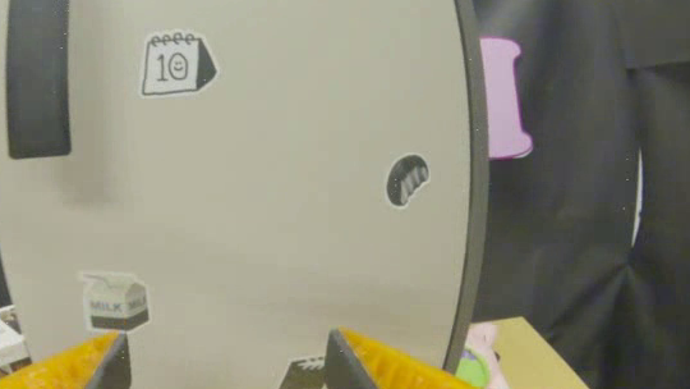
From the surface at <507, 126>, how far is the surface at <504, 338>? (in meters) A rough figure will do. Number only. 0.53
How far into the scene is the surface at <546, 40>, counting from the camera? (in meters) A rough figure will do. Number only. 0.87
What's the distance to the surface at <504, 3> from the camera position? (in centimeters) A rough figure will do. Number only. 85
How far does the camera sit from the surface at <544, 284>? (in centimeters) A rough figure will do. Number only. 101
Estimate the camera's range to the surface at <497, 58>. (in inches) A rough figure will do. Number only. 35
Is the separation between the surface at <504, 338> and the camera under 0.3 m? No.
